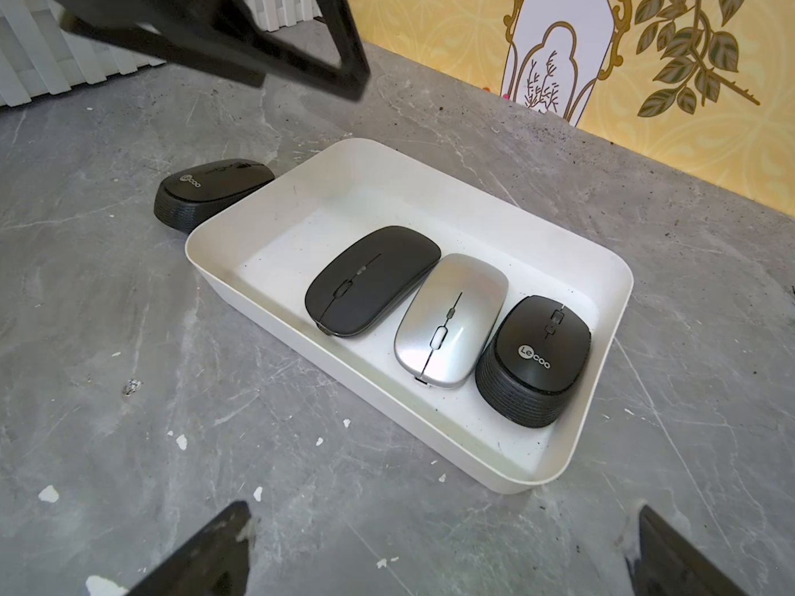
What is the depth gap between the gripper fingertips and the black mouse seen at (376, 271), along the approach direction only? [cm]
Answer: About 20.2 cm, forward only.
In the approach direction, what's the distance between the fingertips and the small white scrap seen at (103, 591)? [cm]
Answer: 3.6 cm forward.
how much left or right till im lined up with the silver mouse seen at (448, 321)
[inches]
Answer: It comes to 0.5 in to the right.
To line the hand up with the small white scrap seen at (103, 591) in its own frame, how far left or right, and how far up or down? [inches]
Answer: The sideways and vertical offset from the gripper's axis to the small white scrap seen at (103, 591) is 5.7 in to the left and 3.8 in down.
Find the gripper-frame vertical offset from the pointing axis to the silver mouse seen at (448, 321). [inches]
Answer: The up/down move of the end effector in its own frame that lines it up with the silver mouse seen at (448, 321) is 1.5 in down.
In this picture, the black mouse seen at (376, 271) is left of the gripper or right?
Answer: Left, I think.
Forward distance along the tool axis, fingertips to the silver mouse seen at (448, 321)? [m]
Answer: 0.165 m in the pointing direction.
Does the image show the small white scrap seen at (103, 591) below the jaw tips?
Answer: Yes.
